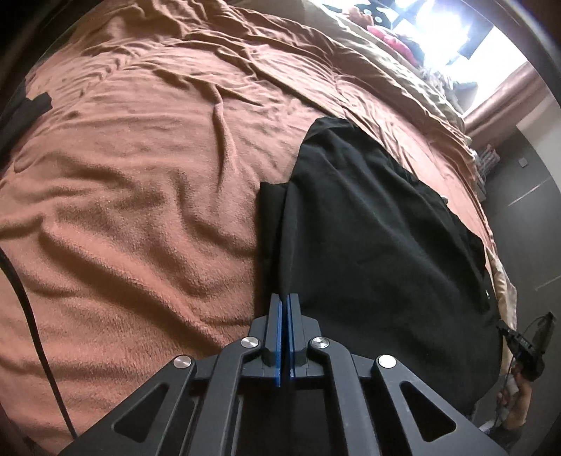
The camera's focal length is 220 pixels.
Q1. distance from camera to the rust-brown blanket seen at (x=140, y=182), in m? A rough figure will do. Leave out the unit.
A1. 0.13

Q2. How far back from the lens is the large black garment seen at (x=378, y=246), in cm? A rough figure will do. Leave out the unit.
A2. 17

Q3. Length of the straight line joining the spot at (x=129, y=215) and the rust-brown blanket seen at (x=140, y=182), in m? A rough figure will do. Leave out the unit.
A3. 0.03

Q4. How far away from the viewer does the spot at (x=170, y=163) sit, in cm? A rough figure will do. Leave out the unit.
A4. 15

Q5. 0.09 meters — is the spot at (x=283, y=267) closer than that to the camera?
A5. No.

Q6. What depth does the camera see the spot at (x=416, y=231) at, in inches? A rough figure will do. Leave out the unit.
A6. 8

